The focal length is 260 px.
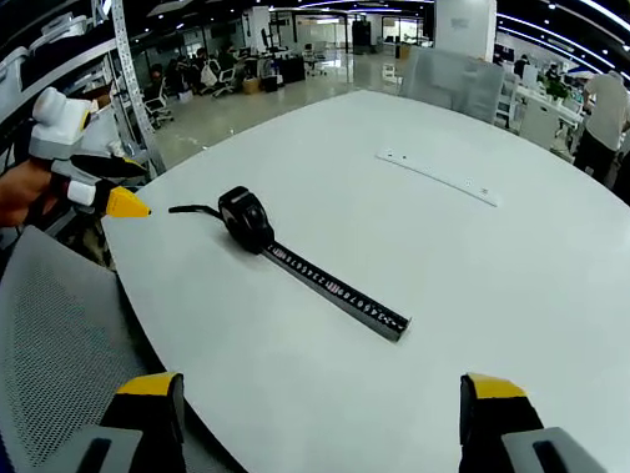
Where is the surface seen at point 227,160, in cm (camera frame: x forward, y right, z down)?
(63.7, -22.3, -19.8)

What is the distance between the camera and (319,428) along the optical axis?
212 millimetres

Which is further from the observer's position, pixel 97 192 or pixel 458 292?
pixel 458 292

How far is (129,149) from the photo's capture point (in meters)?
1.016

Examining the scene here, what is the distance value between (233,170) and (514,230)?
0.611m

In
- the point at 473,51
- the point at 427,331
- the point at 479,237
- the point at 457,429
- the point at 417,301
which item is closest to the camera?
the point at 457,429

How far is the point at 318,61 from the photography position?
16.592 feet

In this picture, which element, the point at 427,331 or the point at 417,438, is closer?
the point at 417,438

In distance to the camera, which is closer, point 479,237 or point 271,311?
point 271,311

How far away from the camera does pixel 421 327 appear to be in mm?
285

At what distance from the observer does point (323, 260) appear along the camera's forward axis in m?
0.373

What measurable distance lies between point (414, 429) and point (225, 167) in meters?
0.631

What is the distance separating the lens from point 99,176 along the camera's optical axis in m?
0.260

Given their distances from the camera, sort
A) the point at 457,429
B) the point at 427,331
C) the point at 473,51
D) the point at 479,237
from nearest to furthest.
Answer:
the point at 457,429, the point at 427,331, the point at 479,237, the point at 473,51

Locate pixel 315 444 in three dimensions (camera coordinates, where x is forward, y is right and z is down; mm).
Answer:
(200, 0, 202)

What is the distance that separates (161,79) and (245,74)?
1.822 metres

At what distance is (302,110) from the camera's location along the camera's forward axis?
0.887 metres

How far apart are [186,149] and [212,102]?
220.0cm

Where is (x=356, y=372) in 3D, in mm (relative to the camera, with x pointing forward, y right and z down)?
(254, 44, 145)

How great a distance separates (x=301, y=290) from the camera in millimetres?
338

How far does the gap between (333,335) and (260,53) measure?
19.339 ft

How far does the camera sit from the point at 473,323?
10.95 inches

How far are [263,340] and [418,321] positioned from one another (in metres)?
0.187
